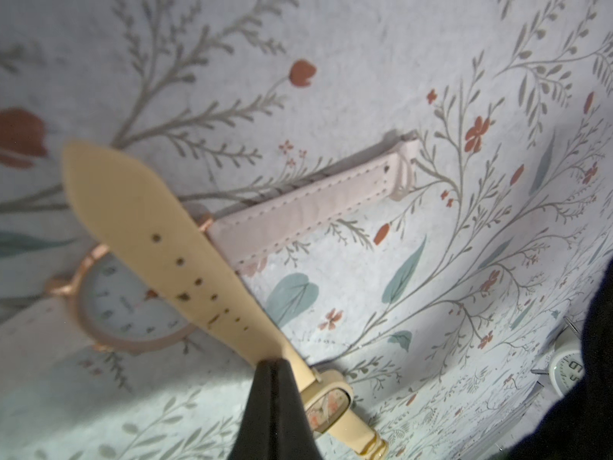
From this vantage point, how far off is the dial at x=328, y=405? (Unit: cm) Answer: Its depth is about 12.5 centimeters.
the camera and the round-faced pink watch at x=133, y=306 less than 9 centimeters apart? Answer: Yes
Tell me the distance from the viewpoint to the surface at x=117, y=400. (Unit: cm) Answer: It's roughly 7.1 centimeters from the lens.
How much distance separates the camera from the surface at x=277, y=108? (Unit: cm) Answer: 6.2 centimeters from the camera.
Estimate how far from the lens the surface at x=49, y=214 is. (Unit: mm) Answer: Looks like 46 millimeters.
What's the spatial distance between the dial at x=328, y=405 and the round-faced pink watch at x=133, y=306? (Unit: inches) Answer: It comes to 4.1 inches.
